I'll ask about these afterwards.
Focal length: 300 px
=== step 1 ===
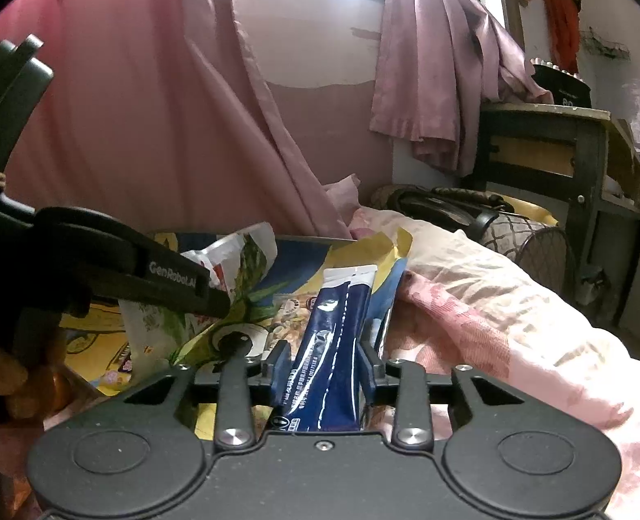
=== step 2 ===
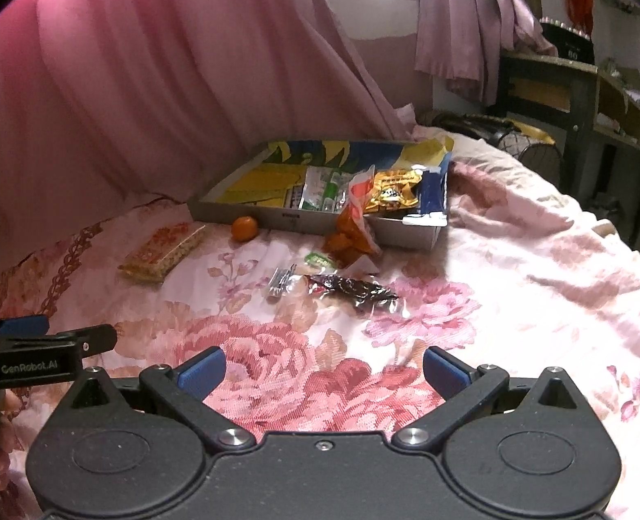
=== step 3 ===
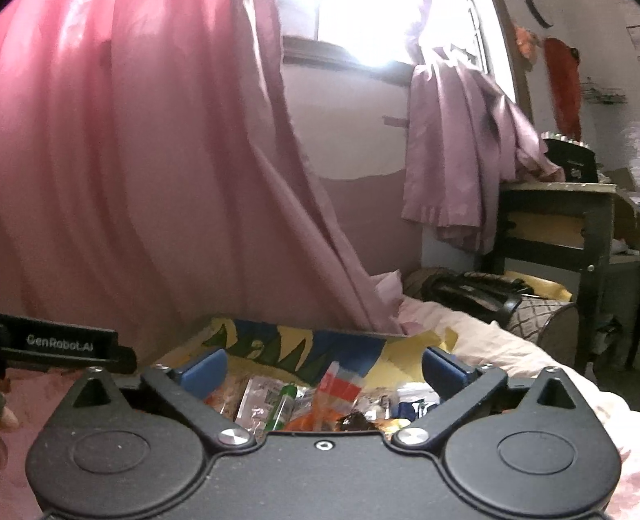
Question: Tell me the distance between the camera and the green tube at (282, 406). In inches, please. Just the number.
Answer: 10.7

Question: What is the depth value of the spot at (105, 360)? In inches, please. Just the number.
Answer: 4.8

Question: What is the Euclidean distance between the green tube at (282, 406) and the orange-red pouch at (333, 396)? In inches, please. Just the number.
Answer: 3.4

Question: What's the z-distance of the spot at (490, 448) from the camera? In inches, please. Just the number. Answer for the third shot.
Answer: 1.8

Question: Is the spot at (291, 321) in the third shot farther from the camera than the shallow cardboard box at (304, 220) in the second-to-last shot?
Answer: yep

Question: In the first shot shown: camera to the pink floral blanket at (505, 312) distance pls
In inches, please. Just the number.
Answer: 7.5

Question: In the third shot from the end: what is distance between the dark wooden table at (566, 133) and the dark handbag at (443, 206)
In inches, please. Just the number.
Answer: 12.2

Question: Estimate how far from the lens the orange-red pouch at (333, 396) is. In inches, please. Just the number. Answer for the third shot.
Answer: 8.3

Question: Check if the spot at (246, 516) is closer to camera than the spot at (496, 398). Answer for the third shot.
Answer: yep

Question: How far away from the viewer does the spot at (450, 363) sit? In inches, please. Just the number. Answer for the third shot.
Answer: 4.2

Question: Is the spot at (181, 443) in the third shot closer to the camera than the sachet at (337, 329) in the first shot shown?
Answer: yep

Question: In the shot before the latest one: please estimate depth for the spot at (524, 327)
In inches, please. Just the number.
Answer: 8.8

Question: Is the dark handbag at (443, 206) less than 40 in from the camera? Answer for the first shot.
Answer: yep

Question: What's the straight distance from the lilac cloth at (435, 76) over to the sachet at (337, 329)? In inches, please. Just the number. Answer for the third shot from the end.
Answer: 21.7

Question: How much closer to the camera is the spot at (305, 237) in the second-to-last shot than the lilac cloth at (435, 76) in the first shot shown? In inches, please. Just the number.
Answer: 4.8

